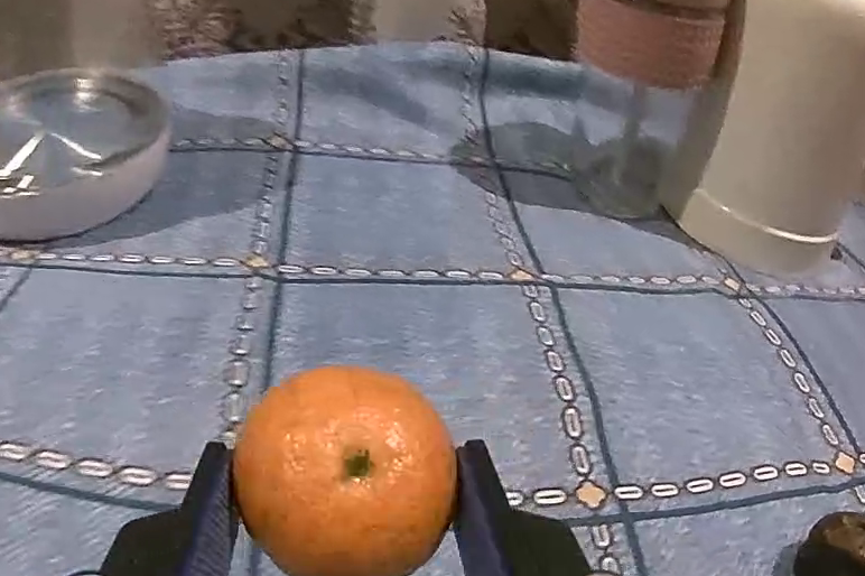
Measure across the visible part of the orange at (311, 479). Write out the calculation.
Physical span: about 3.6 cm
Edge pixels: (234, 479), (455, 479)
Span in pixels = 455 - 234 = 221 px
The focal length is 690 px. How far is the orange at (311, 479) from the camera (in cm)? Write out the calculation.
Depth = focal length * physical span / span in pixels = 690 * 3.6 / 221 = 11.2 cm
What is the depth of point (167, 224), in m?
0.36
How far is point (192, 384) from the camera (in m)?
0.26
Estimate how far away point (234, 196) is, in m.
0.38
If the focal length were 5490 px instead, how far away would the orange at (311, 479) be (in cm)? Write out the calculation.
Depth = focal length * physical span / span in pixels = 5490 * 3.6 / 221 = 89.4 cm
